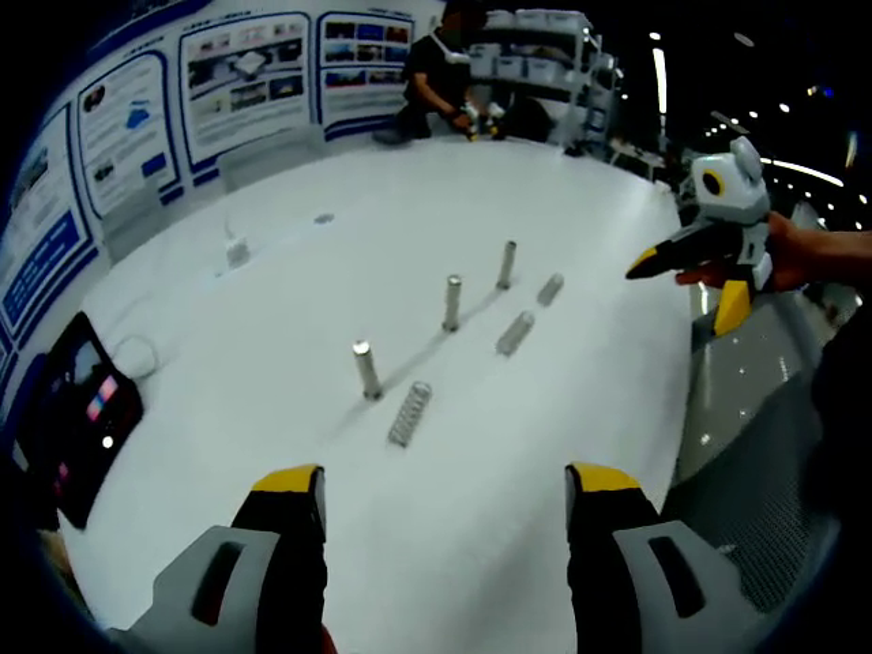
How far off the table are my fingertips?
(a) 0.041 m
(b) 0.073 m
b
